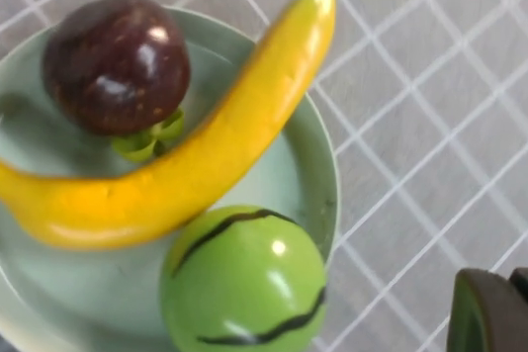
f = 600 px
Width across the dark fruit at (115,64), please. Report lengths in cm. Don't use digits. six centimetres
